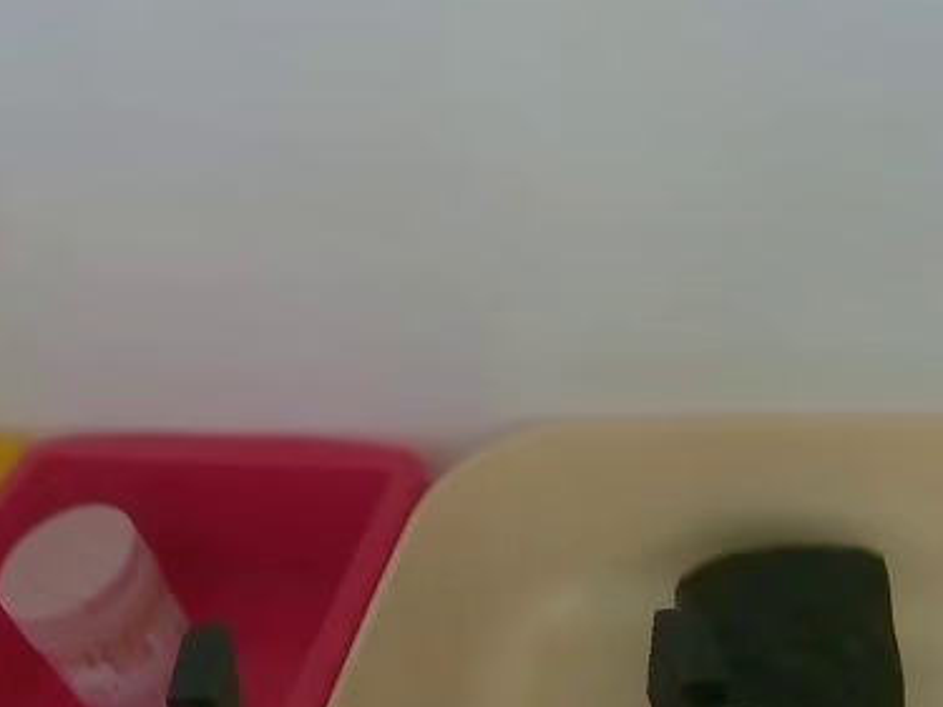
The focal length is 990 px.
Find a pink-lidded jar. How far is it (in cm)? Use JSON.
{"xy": [84, 590], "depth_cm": 32.0}
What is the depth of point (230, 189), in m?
0.310
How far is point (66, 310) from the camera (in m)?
0.377
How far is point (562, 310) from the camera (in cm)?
30.0
